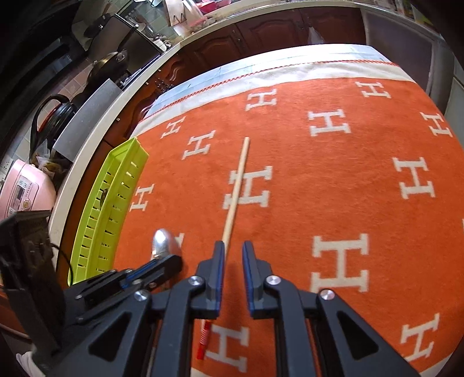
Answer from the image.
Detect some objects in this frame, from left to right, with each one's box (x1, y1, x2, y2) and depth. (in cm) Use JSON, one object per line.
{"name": "green plastic basket", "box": [70, 137, 148, 284], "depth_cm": 21.2}
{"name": "metal spoon", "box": [152, 229, 182, 260], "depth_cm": 15.9}

